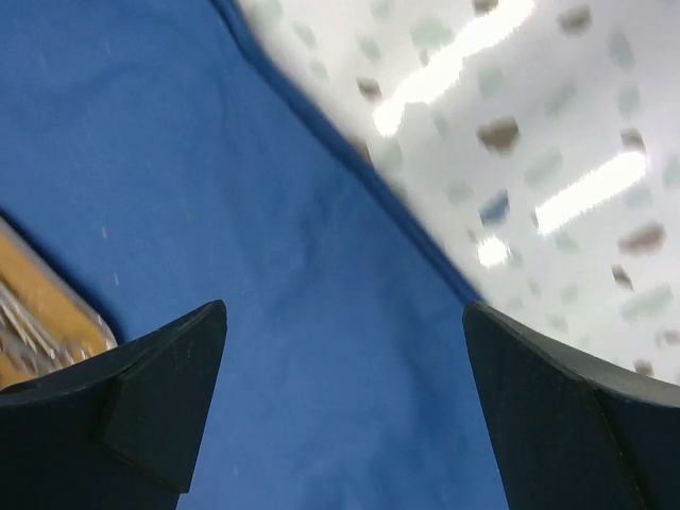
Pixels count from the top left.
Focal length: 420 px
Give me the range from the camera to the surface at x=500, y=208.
approximately 22.0 centimeters
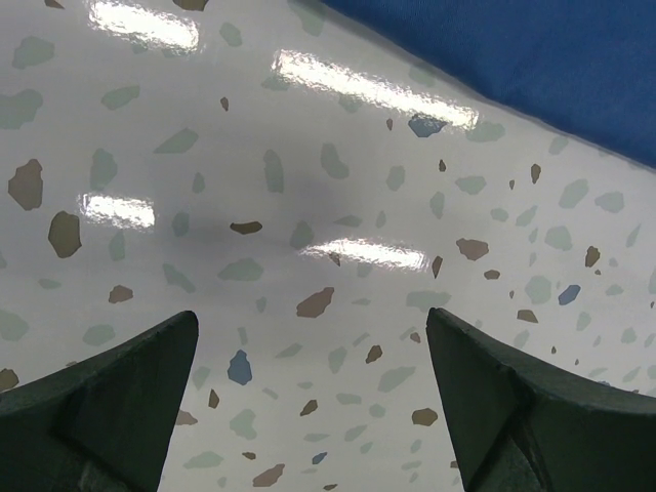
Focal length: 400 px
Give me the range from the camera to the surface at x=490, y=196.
approximately 20.6 centimeters
